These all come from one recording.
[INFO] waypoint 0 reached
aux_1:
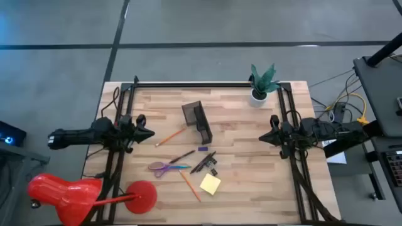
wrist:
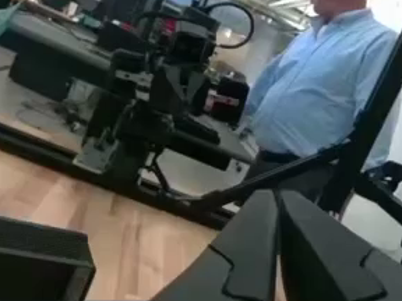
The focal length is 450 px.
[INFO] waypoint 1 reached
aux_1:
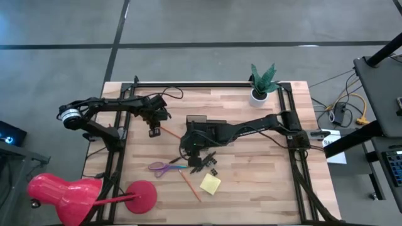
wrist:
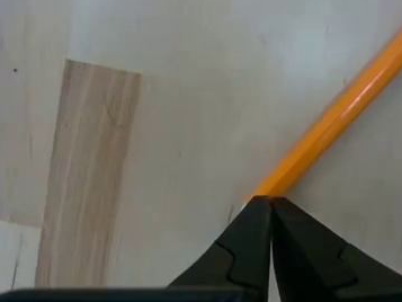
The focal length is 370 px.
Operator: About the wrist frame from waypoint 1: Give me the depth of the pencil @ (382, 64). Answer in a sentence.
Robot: It's about 3.6 inches away.
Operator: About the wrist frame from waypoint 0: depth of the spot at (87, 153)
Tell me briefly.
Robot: 32.5 inches or so.
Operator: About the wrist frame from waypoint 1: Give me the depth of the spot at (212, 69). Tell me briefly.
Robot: Maybe 3.7 inches.
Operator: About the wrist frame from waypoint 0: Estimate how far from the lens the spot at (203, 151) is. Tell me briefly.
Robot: Roughly 50.1 inches.
